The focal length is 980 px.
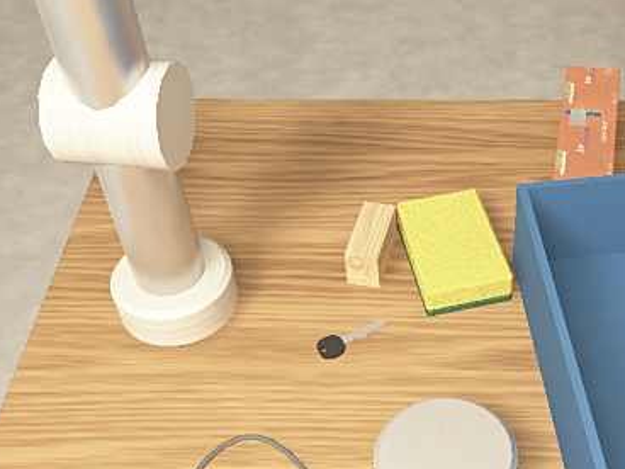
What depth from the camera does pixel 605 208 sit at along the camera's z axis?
67.0 cm

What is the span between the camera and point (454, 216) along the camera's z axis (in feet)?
2.344

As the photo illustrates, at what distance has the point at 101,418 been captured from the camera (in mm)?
650

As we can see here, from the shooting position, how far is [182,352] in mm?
683

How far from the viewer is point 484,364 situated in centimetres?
64.6

